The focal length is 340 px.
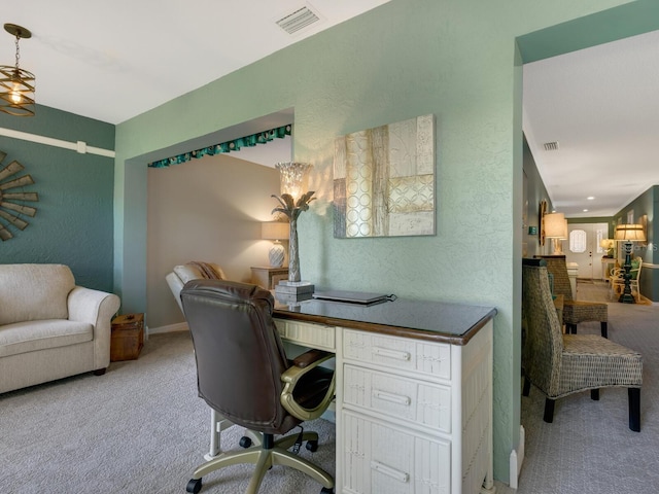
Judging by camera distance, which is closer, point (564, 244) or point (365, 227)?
point (365, 227)

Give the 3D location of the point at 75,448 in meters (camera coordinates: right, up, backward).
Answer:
(-1.41, -1.12, -1.87)

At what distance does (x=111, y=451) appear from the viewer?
6.05 feet

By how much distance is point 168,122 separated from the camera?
3.31 metres

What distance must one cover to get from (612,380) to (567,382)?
0.83 ft

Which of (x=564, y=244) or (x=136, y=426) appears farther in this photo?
(x=564, y=244)

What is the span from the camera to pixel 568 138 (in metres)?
4.04

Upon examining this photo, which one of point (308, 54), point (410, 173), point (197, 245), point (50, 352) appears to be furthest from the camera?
point (197, 245)

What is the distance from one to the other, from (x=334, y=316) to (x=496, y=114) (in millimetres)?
1218

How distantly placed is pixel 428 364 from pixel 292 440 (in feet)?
3.29

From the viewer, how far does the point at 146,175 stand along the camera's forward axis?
13.4ft

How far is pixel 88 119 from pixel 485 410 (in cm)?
468

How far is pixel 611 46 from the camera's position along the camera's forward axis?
7.37 feet

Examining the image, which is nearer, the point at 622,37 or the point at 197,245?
the point at 622,37

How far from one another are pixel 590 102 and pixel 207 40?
3304 millimetres

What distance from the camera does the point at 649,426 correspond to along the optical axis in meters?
2.13

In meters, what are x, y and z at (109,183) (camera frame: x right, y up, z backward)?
(-2.61, 0.75, -4.01)

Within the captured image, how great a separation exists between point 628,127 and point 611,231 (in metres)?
10.7

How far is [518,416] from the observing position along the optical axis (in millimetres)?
1748

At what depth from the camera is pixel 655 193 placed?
669cm

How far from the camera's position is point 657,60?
2.39m

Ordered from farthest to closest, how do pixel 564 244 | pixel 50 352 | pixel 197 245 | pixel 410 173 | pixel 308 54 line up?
pixel 564 244 → pixel 197 245 → pixel 50 352 → pixel 308 54 → pixel 410 173

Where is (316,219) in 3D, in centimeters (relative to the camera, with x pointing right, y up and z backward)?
(-9, 18, -228)
